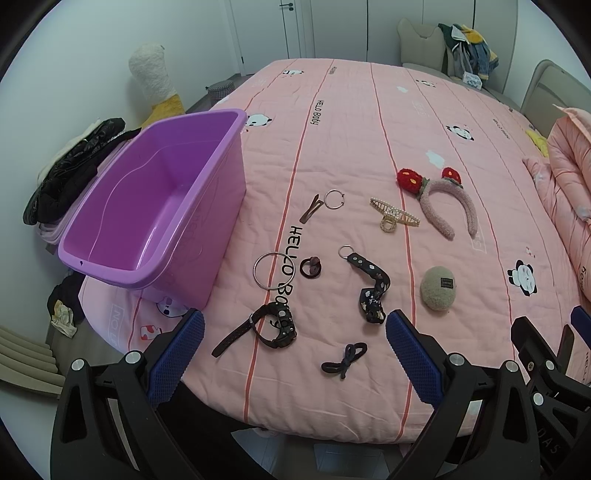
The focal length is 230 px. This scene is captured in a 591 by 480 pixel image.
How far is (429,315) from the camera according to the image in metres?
0.320

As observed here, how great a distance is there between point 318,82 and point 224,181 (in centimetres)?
85.2

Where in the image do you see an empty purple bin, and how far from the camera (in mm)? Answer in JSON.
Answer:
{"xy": [155, 206], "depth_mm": 446}

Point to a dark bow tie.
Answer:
(348, 357)

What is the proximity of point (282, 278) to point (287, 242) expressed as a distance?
0.241 feet

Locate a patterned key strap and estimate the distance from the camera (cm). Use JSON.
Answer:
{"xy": [382, 282], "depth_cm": 35.2}

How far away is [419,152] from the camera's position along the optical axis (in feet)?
1.774

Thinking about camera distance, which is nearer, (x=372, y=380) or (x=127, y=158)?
(x=372, y=380)

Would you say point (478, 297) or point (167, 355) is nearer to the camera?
point (167, 355)

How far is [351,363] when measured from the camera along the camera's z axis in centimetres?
29.6

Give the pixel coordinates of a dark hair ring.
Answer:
(310, 267)

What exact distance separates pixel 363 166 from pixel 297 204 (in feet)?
0.662

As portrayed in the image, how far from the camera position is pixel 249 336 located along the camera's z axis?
0.327 meters

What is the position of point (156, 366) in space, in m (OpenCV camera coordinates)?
(-0.052, 0.044, 0.063)

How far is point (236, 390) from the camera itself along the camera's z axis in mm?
285

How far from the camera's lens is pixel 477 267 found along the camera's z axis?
1.148ft

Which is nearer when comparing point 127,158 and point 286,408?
point 286,408

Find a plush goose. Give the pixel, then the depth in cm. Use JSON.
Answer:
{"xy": [155, 81], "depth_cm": 102.9}

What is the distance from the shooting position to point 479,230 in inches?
15.50

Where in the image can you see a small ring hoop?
(334,199)

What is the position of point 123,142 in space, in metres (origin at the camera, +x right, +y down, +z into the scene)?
(-0.935, -0.565, 0.858)

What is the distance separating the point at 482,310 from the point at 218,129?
625mm

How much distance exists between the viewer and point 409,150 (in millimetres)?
545
